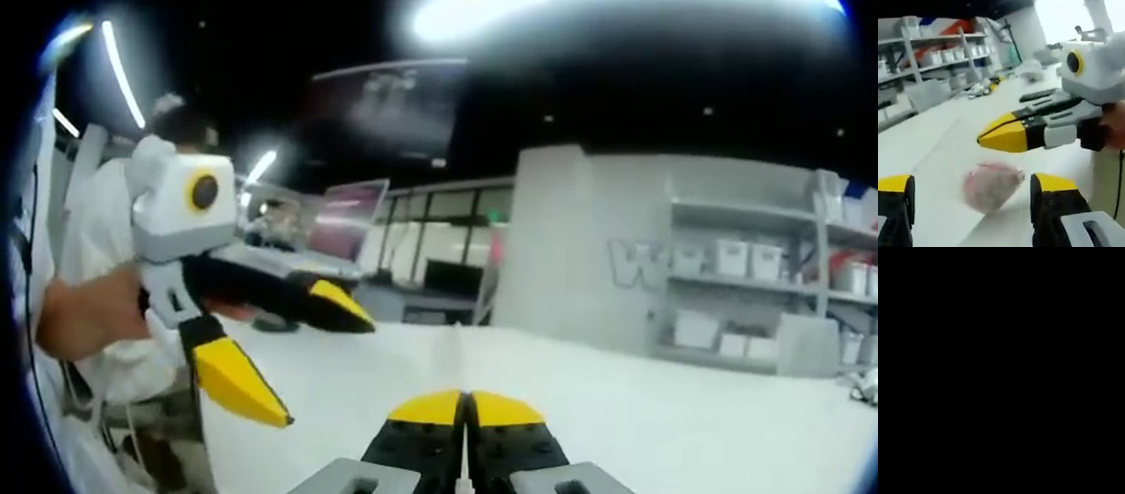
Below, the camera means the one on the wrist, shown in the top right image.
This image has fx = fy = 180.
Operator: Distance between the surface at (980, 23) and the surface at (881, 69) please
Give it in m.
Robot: roughly 3.58 m
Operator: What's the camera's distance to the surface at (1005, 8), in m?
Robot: roughly 4.84 m
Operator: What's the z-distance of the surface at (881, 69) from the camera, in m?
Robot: roughly 1.92 m
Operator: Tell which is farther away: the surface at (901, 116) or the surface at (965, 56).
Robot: the surface at (965, 56)
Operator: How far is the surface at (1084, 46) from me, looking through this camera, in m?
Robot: roughly 0.15 m
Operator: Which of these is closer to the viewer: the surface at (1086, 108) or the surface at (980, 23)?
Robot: the surface at (1086, 108)
